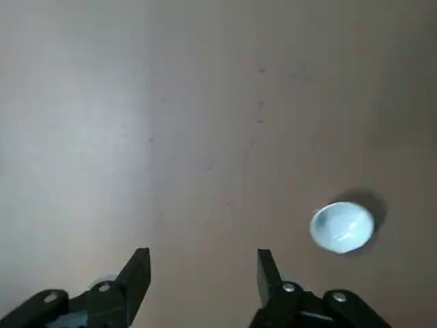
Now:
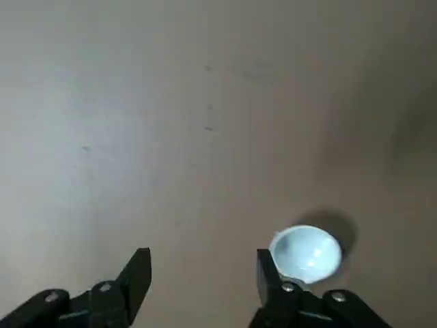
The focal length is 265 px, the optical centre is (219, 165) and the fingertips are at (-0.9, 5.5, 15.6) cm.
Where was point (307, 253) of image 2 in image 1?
[344, 226]
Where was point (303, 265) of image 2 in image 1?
[339, 236]
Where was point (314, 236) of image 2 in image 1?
[351, 210]
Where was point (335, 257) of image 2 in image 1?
[368, 228]
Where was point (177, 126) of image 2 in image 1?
[231, 121]
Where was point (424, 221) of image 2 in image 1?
out of view
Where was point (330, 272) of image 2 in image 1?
[363, 242]
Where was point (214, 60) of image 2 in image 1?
[267, 64]
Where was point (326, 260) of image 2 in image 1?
[360, 231]
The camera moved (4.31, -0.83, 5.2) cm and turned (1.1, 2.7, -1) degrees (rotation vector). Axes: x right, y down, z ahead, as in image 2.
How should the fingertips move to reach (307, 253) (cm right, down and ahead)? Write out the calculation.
Same point in image 1: (344, 226)
Lens distortion: small
Without the rotation = (344, 226) rotated by (-1.1, -2.7, 1) degrees = (328, 232)
Parallax in x = 328 - 307 = 21 px
Pixels from centre = 328 - 219 = 109 px
Depth = (focal length * move right - pixels from centre * move ahead) / parallax = (265 * 4.31 - 109 * 5.2) / 21 = (1142.15 - 566.8) / 21 = 575.35 / 21 = 27.4 cm
Right of the camera = (x - centre x) * depth / focal length = (307 - 219) * 27.4 / 265 = 9.1 cm
Down from the camera = (y - centre y) * depth / focal length = (253 - 165) * 27.4 / 265 = 9.1 cm
Offset = (right, down, depth) - fingertips = (9.1, 9.1, 27.4) - (-0.9, 5.5, 15.6) = (10.0, 3.6, 11.8) cm
Between the fingers? no
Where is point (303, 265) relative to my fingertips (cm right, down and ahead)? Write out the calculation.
Same point in image 1: (339, 236)
Lens distortion: small
Without the rotation = (339, 236) rotated by (-1.1, -2.7, 1) degrees = (324, 242)
Parallax in y = 242 - 265 = -23 px
Pixels from centre = 242 - 165 = 77 px
Depth = (focal length * move down - pixels from centre * move ahead) / parallax = (265 * (-0.83) - 77 * 5.2) / (-23) = (-219.95 - 400.4) / (-23) = -620.35 / (-23) = 27.0 cm
Right of the camera = (x - centre x) * depth / focal length = (303 - 219) * 27.0 / 265 = 8.6 cm
Down from the camera = (y - centre y) * depth / focal length = (265 - 165) * 27.0 / 265 = 10.2 cm
Offset = (right, down, depth) - fingertips = (8.6, 10.2, 27.0) - (-0.9, 5.5, 15.6) = (9.5, 4.7, 11.4) cm
Between the fingers? no
